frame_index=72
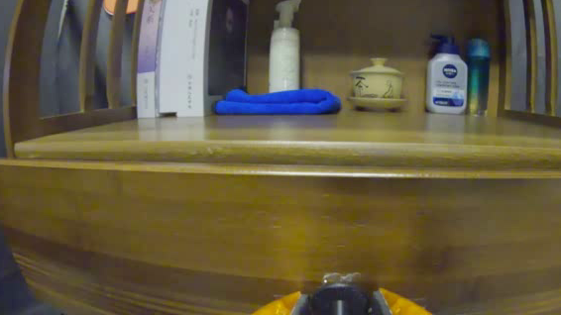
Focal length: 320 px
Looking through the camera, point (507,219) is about 12.5 cm away.
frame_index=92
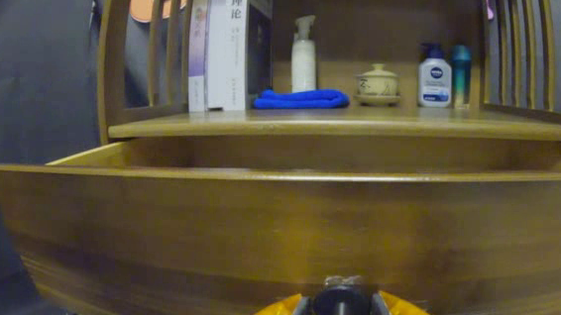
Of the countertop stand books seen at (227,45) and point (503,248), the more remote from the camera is the countertop stand books seen at (227,45).
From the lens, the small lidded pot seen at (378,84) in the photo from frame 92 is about 51.8 cm away.
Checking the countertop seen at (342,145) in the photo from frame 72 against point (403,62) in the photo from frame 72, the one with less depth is the countertop seen at (342,145) in the photo from frame 72.
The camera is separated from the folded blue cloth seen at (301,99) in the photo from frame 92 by 48.6 cm.
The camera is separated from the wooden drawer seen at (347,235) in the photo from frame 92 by 13.8 cm.
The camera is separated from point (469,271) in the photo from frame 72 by 13.3 cm.
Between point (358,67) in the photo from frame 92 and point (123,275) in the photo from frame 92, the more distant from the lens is point (358,67) in the photo from frame 92.
